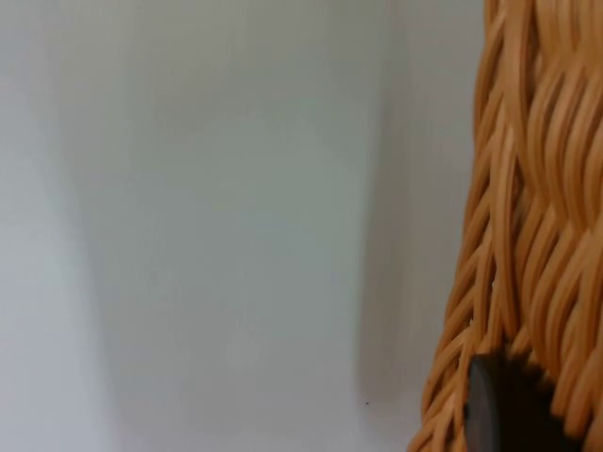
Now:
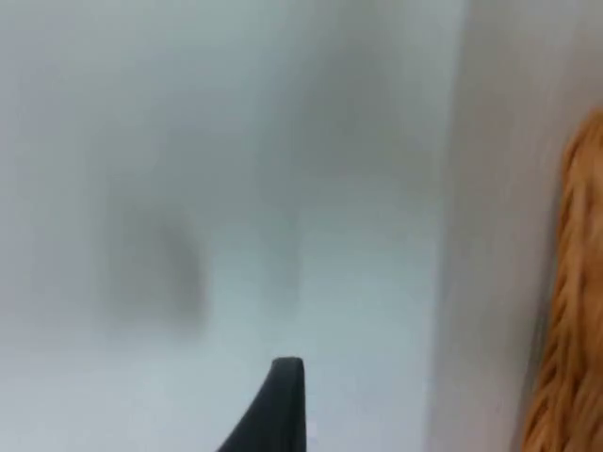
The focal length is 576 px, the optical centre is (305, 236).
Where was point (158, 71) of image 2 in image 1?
out of view
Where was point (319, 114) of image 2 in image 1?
out of view
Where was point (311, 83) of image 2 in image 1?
out of view
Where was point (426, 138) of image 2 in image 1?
out of view
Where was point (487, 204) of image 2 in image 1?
out of view
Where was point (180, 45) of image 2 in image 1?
out of view
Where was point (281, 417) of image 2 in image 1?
on the gripper
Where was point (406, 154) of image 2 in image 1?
out of view
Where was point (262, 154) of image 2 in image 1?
out of view
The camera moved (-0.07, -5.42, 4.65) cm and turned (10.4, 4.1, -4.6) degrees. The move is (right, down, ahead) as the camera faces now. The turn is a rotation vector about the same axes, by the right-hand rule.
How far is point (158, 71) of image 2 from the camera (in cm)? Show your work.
Same point in image 1: out of view, so can't triangulate
Estimated depth ≈ 13.2 cm
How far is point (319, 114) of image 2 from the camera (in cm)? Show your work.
Same point in image 1: out of view, so can't triangulate
Estimated depth ≈ 15.5 cm
